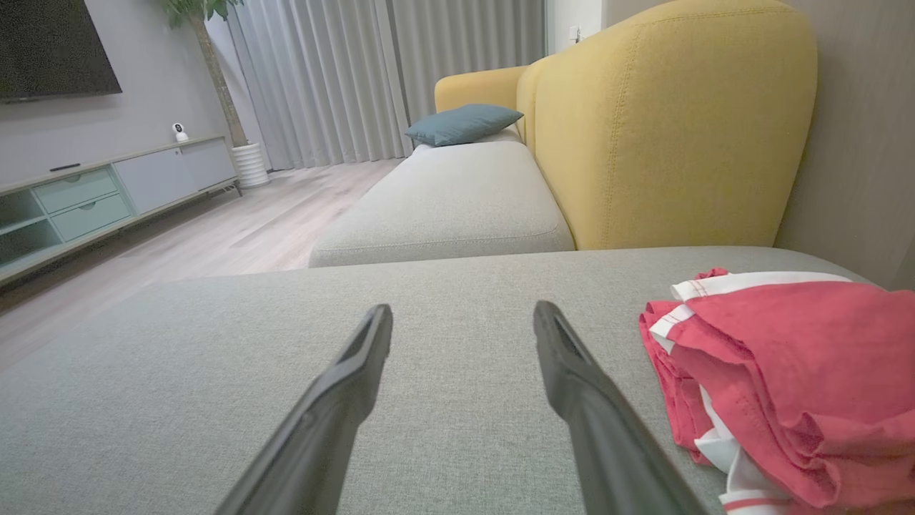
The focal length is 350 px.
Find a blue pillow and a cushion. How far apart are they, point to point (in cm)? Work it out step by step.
Blue pillow: at (459, 126), depth ≈ 166.1 cm
Cushion: at (462, 204), depth ≈ 77.4 cm
Difference across the image ≈ 57.8 cm
Depth difference = 166.1 - 77.4 = 88.7 cm
Distance = sqrt(difference across the image^2 + depth difference^2) = sqrt(57.8^2 + 88.7^2) = 105.9 cm
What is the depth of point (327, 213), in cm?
220.8
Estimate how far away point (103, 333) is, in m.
0.450
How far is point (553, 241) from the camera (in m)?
0.686
